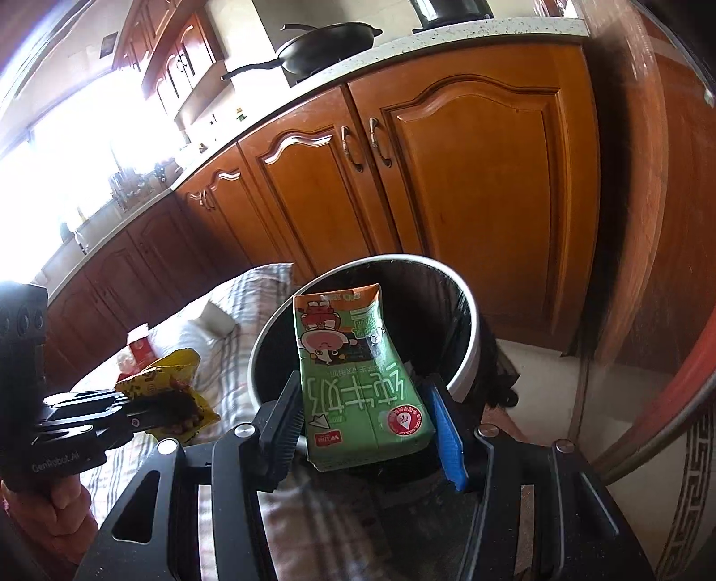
Query: How far back from the green milk carton near (354, 385) is point (274, 292) along the optical axis?
Result: 29.9 centimetres.
Query: I'd like the distance from the camera to the wrapper near (172, 380).
Result: 13.1 centimetres.
Query: checking depth order, point (395, 413) or point (232, 366) nearer the camera?
Result: Point (395, 413).
Query: depth from camera for point (415, 298)
Result: 30.0 centimetres.
Query: Tell me which of point (282, 221) and point (177, 137) sits nearer to the lens.
Result: Point (282, 221).
Query: How far does point (415, 298) sit from the wrapper near (172, 380)?
Result: 24.5 centimetres.
